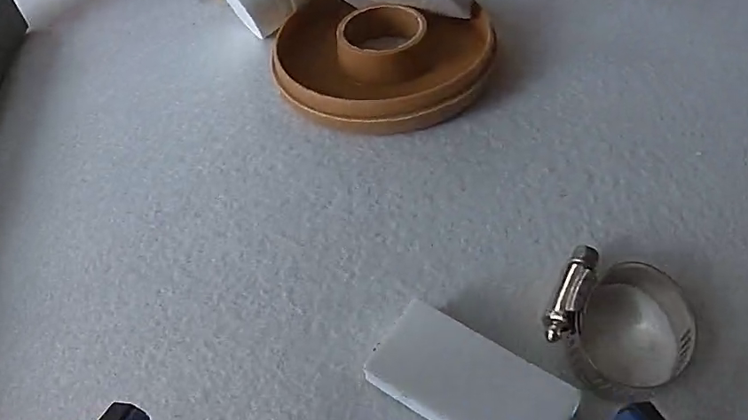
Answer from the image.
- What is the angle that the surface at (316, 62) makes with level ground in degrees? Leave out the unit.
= 10
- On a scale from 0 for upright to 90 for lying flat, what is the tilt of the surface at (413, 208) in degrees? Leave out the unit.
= 90
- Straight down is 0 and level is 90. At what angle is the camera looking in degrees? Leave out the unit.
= 36
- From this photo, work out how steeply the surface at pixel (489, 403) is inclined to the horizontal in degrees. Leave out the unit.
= 1
